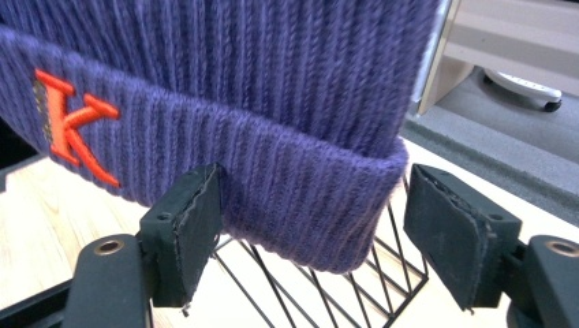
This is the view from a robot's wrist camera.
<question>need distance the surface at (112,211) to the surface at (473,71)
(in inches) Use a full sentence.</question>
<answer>The distance separating the surface at (112,211) and the surface at (473,71) is roughly 77.9 inches.</answer>
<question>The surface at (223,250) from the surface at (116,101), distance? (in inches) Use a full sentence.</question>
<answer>The straight-line distance between the surface at (223,250) and the surface at (116,101) is 10.4 inches.</answer>
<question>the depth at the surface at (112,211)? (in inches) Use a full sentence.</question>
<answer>The z-distance from the camera to the surface at (112,211) is 15.9 inches.</answer>
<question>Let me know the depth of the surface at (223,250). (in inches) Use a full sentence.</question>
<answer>The camera is separated from the surface at (223,250) by 13.9 inches.</answer>
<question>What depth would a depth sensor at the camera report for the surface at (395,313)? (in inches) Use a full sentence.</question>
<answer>The z-distance from the camera to the surface at (395,313) is 11.6 inches.</answer>
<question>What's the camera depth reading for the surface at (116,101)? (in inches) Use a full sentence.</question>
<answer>In this image, the depth of the surface at (116,101) is roughly 4.9 inches.</answer>
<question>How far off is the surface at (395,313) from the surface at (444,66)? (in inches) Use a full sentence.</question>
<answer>The 3D distance between the surface at (444,66) and the surface at (395,313) comes to 55.6 inches.</answer>
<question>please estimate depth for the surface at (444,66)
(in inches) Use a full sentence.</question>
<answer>The estimated depth of the surface at (444,66) from the camera is 54.9 inches.</answer>
